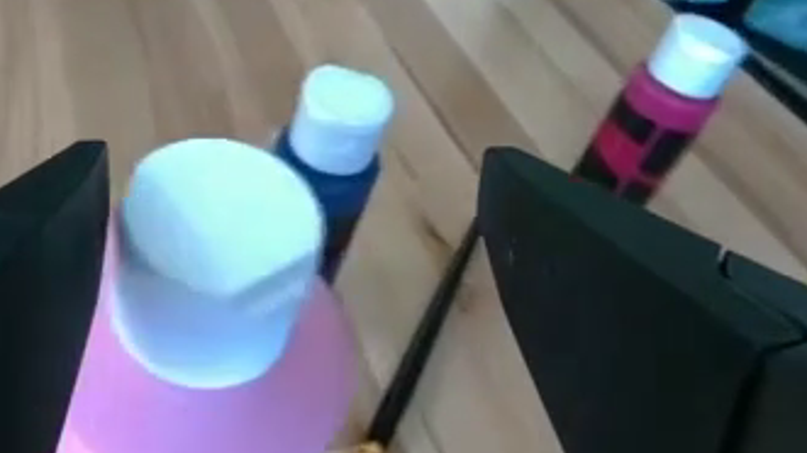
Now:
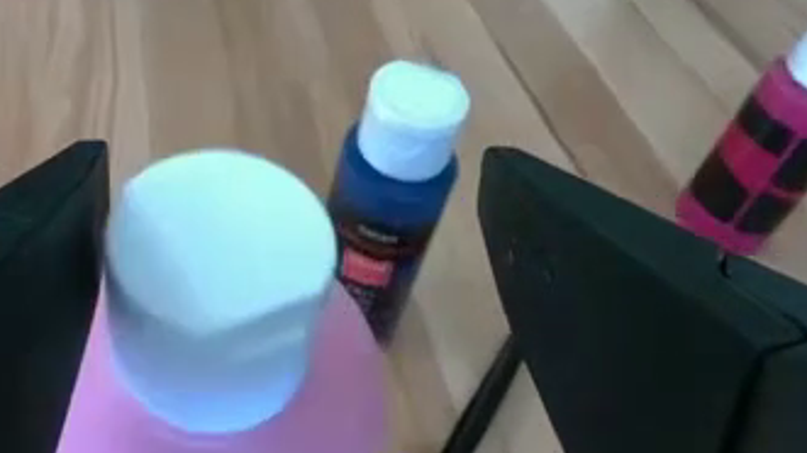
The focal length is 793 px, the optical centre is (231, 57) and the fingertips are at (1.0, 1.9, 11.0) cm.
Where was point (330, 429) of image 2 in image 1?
[310, 386]
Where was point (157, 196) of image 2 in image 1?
[169, 176]
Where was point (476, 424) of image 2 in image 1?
[398, 401]
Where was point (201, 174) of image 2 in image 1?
[203, 158]
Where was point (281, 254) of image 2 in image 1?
[278, 225]
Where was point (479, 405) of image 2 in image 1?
[399, 384]
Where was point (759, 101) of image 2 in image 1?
[627, 98]
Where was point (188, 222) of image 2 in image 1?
[198, 199]
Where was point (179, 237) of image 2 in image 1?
[192, 211]
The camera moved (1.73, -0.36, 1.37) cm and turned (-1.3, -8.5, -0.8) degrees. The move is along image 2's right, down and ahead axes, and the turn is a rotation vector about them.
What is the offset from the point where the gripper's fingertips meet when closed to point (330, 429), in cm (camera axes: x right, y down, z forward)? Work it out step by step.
Same point in image 1: (310, 386)
Lens distortion: small
With the camera's turn undone = (310, 386) rotated by (1.3, 8.5, 0.8) degrees = (426, 375)
Disparity in x = 426 − 330 = 96 px
Pixels from centre = 426 − 231 = 195 px
Depth = (focal length × move right − pixels from centre × move ahead) ÷ disparity = (793 × 1.73 − 195 × 1.37) ÷ 96 = (1371.89 − 267.15) ÷ 96 = 1104.74 ÷ 96 = 11.5 cm
Right of the camera = (x − centre x) × depth ÷ focal length = (330 − 231) × 11.5 ÷ 793 = 1.4 cm
Down from the camera = (y − centre y) × depth ÷ focal length = (429 − 57) × 11.5 ÷ 793 = 5.4 cm
From the fingertips = (right, down, depth) − fingertips = (1.4, 5.4, 11.5) − (1.0, 1.9, 11.0) = (0.4, 3.5, 0.5) cm
Between the fingers? no
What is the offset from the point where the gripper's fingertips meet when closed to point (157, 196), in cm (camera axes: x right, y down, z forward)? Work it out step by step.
Same point in image 1: (169, 176)
Lens distortion: small
With the camera's turn undone = (169, 176) rotated by (1.3, 8.5, 0.8) degrees = (285, 157)
Disparity in x = 285 − 157 = 128 px
Pixels from centre = 285 − 231 = 54 px
Depth = (focal length × move right − pixels from centre × move ahead) ÷ disparity = (793 × 1.73 − 54 × 1.37) ÷ 128 = (1371.89 − 73.98) ÷ 128 = 1297.91 ÷ 128 = 10.1 cm
Right of the camera = (x − centre x) × depth ÷ focal length = (157 − 231) × 10.1 ÷ 793 = -0.9 cm
Down from the camera = (y − centre y) × depth ÷ focal length = (196 − 57) × 10.1 ÷ 793 = 1.8 cm
From the fingertips = (right, down, depth) − fingertips = (-0.9, 1.8, 10.1) − (1.0, 1.9, 11.0) = (-1.9, -0.1, -0.9) cm
Between the fingers? yes
